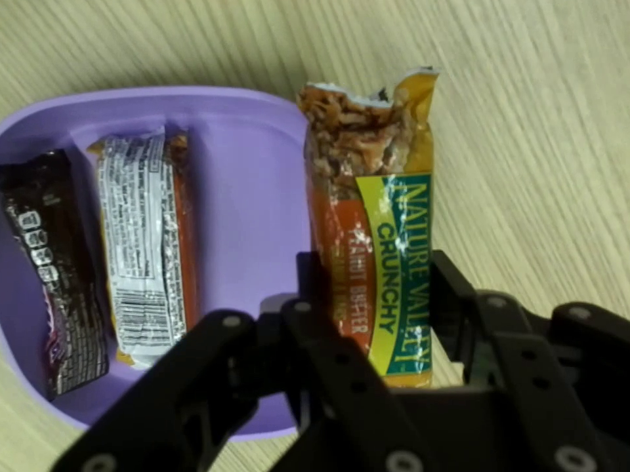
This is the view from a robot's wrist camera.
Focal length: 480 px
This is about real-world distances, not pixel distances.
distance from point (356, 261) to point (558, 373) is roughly 6.7 centimeters
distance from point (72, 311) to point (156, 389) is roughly 14.9 centimeters
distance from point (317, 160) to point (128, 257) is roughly 11.2 centimeters
